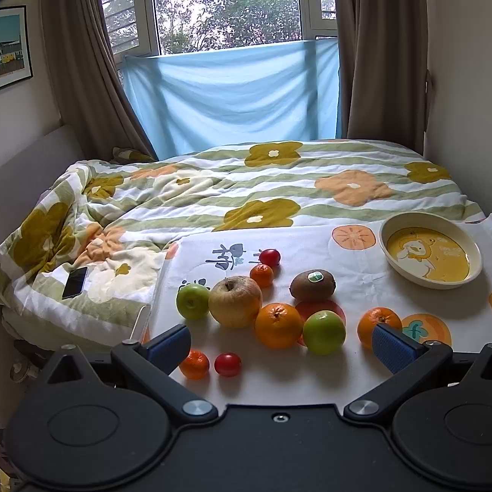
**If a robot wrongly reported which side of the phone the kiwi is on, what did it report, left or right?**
left

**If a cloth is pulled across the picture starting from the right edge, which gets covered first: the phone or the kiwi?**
the kiwi

